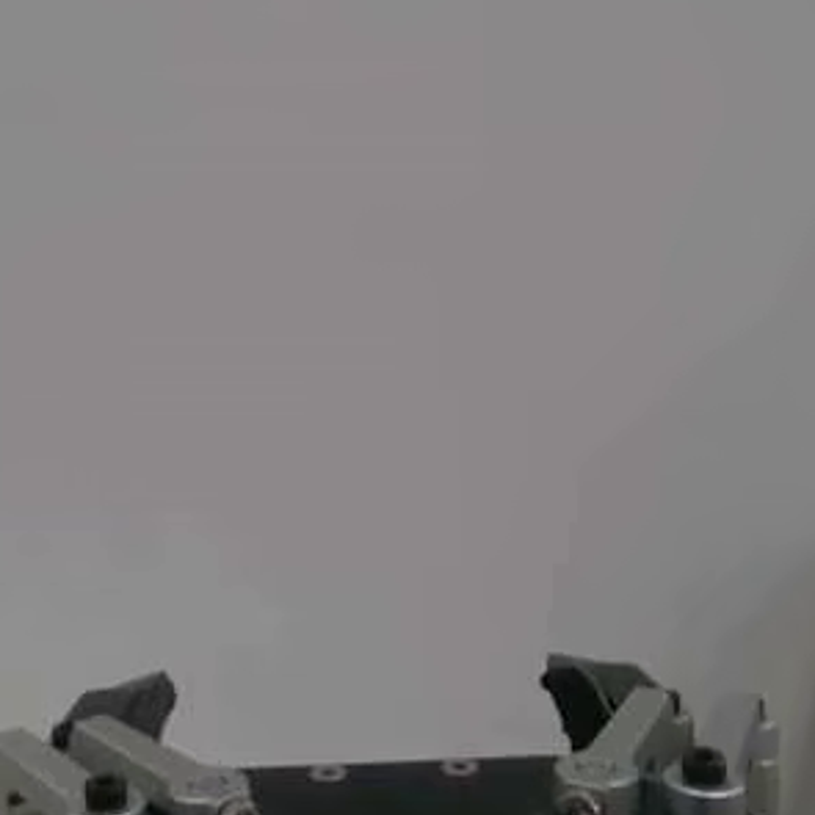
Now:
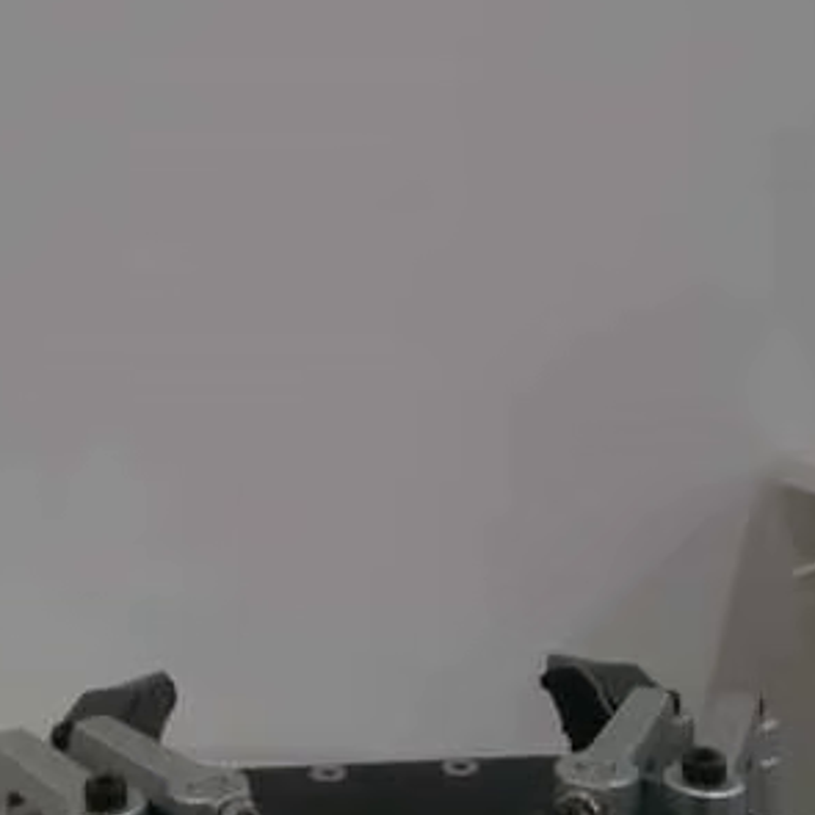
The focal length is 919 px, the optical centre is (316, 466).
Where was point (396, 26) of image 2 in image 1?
[487, 77]
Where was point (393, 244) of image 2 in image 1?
[479, 297]
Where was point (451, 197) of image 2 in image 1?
[540, 250]
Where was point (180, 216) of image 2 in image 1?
[265, 267]
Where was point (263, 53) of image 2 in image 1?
[352, 105]
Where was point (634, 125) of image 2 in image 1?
[730, 178]
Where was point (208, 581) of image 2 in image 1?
[283, 635]
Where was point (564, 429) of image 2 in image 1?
[652, 488]
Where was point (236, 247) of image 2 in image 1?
[319, 298]
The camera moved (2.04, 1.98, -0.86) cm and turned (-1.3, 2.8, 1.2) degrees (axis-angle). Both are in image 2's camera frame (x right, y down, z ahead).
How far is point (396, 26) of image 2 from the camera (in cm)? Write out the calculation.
Match in image 1: (487, 77)
Lens distortion: small
With the camera's turn undone = (487, 77) rotated by (1.3, -2.8, -1.2) degrees = (434, 52)
Parallax in x = 434 - 396 = 38 px
Pixels from centre = 434 - 316 = 118 px
Depth = (focal length * move right - pixels from centre * move ahead) / parallax = (919 * 2.04 - 118 * (-0.86)) / 38 = (1874.76 - (-101.48)) / 38 = 1976.24 / 38 = 52.0 cm
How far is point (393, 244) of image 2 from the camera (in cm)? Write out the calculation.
Match in image 1: (479, 297)
Lens distortion: small
With the camera's turn undone = (479, 297) rotated by (1.3, -2.8, -1.2) degrees = (430, 274)
Parallax in x = 430 - 393 = 37 px
Pixels from centre = 430 - 316 = 114 px
Depth = (focal length * move right - pixels from centre * move ahead) / parallax = (919 * 2.04 - 114 * (-0.86)) / 37 = (1874.76 - (-98.04)) / 37 = 1972.8 / 37 = 53.3 cm
